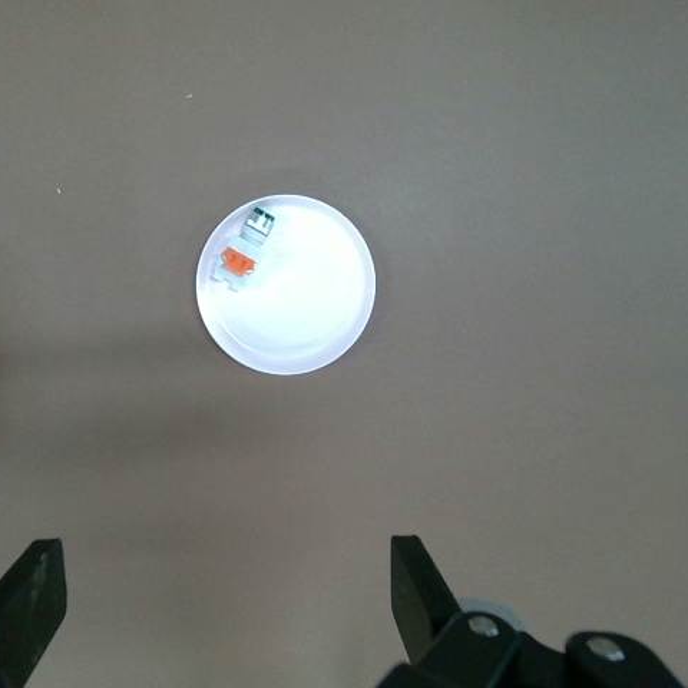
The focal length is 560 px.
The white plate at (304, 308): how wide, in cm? 18.4 cm
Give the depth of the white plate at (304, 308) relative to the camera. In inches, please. 23.2 in
